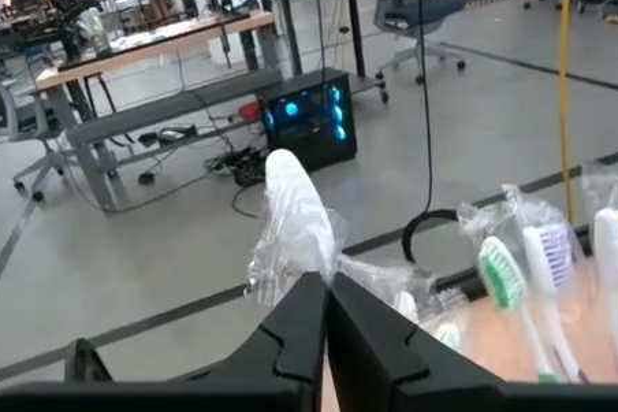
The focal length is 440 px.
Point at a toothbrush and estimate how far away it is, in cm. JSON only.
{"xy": [502, 275], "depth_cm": 18.4}
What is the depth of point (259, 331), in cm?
7.4
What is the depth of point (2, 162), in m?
3.83
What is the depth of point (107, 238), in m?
2.34
